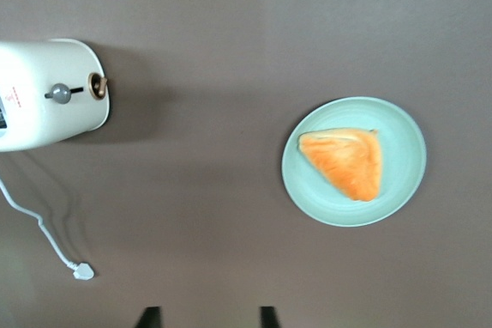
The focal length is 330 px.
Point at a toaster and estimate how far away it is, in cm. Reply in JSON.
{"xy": [28, 93], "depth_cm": 38.0}
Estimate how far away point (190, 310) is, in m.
0.69
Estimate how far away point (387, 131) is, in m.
0.47
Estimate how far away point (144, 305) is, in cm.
71.3
